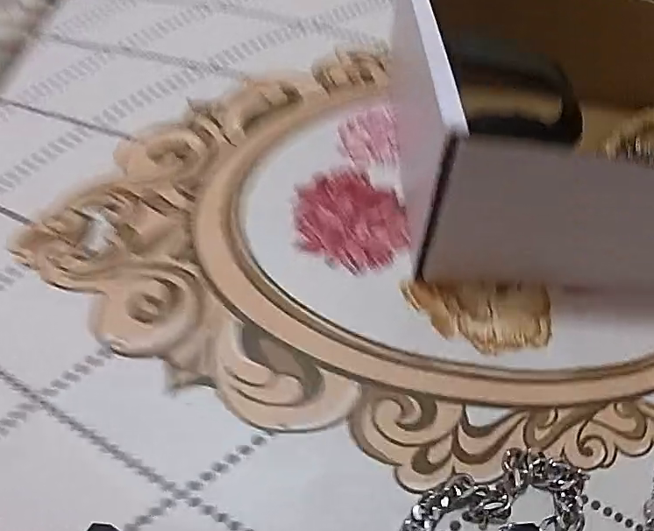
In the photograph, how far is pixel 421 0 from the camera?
6.58 inches

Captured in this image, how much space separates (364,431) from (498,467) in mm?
44

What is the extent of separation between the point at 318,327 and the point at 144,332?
60 mm

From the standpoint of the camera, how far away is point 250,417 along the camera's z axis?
6.27 inches

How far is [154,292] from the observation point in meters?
0.18

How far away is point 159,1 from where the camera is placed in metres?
0.30

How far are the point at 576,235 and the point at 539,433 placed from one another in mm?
64

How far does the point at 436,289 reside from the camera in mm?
185

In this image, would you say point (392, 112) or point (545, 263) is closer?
point (545, 263)

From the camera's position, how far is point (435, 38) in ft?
0.50

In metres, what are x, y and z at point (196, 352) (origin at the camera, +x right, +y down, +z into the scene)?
(-0.043, 0.028, 0.171)

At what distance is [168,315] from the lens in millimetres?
179

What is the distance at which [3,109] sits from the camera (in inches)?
9.82

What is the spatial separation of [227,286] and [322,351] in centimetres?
4.1

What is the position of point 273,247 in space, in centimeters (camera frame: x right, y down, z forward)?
(-1.9, -0.7, 19.4)

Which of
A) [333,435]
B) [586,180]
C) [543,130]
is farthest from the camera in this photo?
[543,130]

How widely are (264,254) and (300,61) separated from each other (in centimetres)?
11.8

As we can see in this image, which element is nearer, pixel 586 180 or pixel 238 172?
pixel 586 180

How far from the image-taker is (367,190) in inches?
8.23

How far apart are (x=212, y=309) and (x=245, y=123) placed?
0.305ft

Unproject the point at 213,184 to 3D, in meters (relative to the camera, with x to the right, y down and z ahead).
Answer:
(-0.045, -0.033, 0.211)

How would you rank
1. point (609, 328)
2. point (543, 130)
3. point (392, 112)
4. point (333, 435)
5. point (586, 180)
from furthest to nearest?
point (392, 112)
point (543, 130)
point (609, 328)
point (333, 435)
point (586, 180)
